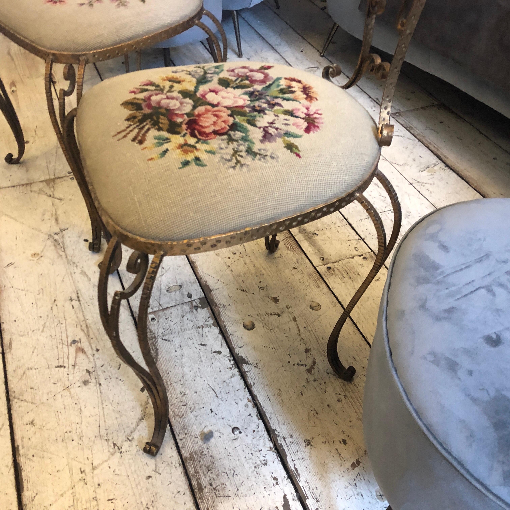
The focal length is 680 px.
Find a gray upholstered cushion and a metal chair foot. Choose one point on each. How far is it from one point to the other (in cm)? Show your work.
Gray upholstered cushion: pixel (219, 147), depth ≈ 104.4 cm
Metal chair foot: pixel (113, 330), depth ≈ 104.9 cm
Gap in the image plane ≈ 32.4 cm
Depth gap = 104.9 - 104.4 = 0.5 cm
Total distance = √(gap in the image plane² + depth gap²) = √(32.4² + 0.5²) = 32.4 cm
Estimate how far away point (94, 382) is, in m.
1.355
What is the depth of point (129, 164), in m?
1.025
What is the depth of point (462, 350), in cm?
92.8
